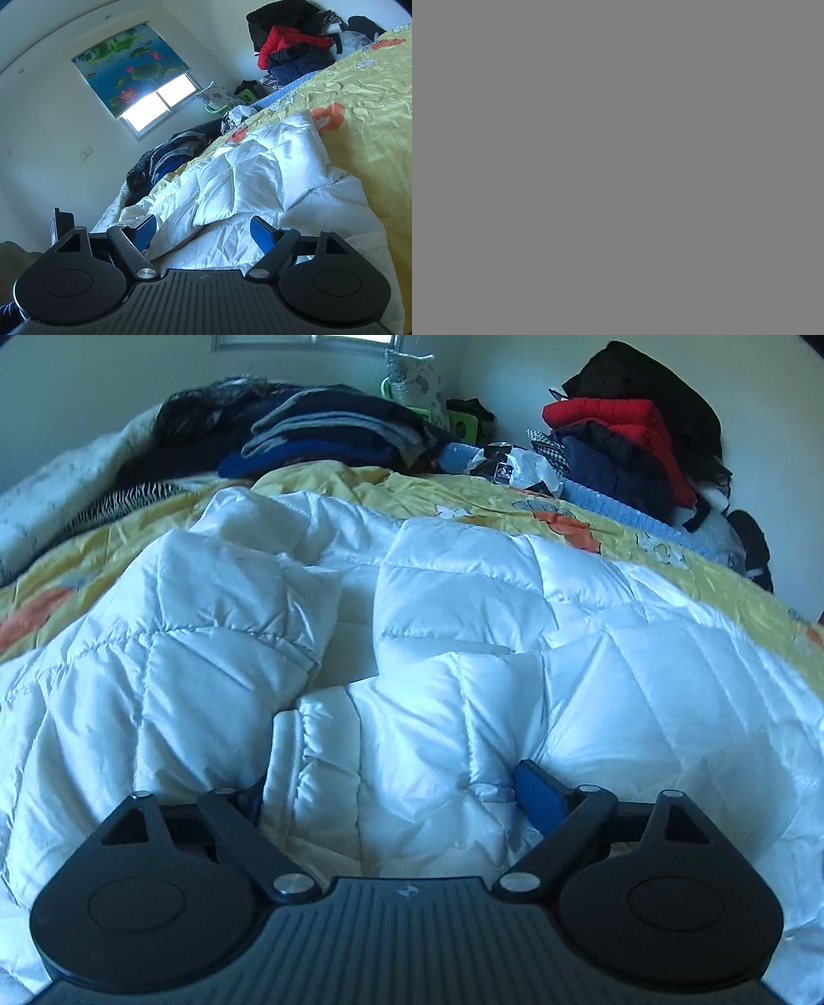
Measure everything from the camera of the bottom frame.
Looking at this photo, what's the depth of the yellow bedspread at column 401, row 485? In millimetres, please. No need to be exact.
~433 mm.

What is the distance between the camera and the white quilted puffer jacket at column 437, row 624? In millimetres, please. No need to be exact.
~184 mm.

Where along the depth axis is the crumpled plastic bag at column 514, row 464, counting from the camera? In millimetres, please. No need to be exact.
~599 mm.

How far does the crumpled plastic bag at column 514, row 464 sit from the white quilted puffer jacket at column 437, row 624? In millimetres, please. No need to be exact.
~577 mm.

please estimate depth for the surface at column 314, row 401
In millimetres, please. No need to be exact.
~433 mm.

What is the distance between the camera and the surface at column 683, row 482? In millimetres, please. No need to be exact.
~1085 mm.

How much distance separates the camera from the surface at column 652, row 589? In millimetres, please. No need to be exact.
~241 mm.

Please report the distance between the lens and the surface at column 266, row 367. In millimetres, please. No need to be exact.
~1286 mm.

